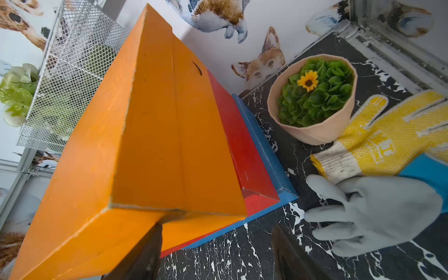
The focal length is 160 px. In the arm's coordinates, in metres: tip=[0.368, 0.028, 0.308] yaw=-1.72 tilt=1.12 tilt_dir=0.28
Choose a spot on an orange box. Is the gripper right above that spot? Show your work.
Orange box: at (145, 133)
Spot straight below the gripper: (318, 233)
Error right in the picture: about -0.014 m
Error up in the picture: about 0.046 m
Picture right, in the arm's axes = (cos(yaw), sin(yaw)) = (cos(-1.72), sin(-1.72)) = (-0.149, -0.989)
Picture up, in the arm's axes = (-sin(yaw), cos(yaw)) = (0.989, -0.149)
Move = error right * picture right + error up * picture up = -0.014 * (-0.149, -0.989) + 0.046 * (0.989, -0.149) = (0.048, 0.007) m
New position = tip + move = (0.368, 0.028) + (0.048, 0.007) = (0.416, 0.035) m
Distance to move = sqrt(0.048^2 + 0.007^2) = 0.049 m
Lined up (within 0.02 m)? 0.049 >= 0.02, so no
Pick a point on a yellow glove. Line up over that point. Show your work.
Yellow glove: at (378, 138)
Spot straight below the gripper: (318, 233)
Error right in the picture: about 0.127 m
Error up in the picture: about 0.133 m
Picture right, in the arm's axes = (cos(yaw), sin(yaw)) = (cos(-1.72), sin(-1.72)) = (-0.149, -0.989)
Picture up, in the arm's axes = (-sin(yaw), cos(yaw)) = (0.989, -0.149)
Move = error right * picture right + error up * picture up = 0.127 * (-0.149, -0.989) + 0.133 * (0.989, -0.149) = (0.113, -0.145) m
New position = tip + move = (0.368, 0.028) + (0.113, -0.145) = (0.481, -0.117) m
Distance to move = sqrt(0.113^2 + (-0.145)^2) = 0.184 m
Lined up already (within 0.02 m)? 0.184 >= 0.02, so no
